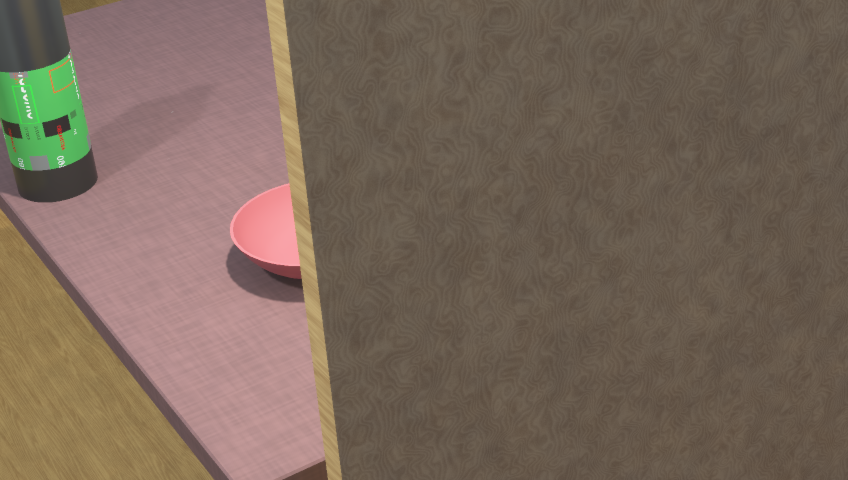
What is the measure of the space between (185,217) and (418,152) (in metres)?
0.732

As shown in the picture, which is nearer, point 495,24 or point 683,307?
point 495,24

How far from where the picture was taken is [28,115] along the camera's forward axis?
1.408m

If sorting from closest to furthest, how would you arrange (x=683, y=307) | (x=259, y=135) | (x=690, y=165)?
(x=690, y=165)
(x=683, y=307)
(x=259, y=135)

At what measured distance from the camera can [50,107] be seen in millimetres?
1411

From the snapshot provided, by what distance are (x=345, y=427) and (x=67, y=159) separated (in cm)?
76.8

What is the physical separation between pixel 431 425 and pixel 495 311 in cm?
8.1

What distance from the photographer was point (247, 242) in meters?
1.320

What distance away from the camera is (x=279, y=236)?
1.356 m

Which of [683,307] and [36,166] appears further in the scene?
[36,166]

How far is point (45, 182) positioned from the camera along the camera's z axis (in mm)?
1450

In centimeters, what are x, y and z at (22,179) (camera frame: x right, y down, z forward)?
(-43.6, -6.6, 145.7)

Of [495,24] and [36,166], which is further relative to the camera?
[36,166]

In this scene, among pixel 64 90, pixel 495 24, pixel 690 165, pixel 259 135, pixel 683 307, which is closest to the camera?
pixel 495 24

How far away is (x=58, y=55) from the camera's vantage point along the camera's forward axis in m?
1.397

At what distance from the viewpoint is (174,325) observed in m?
1.247

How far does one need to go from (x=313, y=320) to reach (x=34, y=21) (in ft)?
2.442

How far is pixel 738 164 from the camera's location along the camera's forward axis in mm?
883

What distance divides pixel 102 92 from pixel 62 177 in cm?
27.6

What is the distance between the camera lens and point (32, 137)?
1422mm

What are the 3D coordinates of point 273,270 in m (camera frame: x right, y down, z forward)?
(-0.142, 0.029, 1.265)

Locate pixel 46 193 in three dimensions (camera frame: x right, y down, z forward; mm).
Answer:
(-410, -51, 1457)

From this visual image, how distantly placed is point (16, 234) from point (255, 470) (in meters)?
2.048
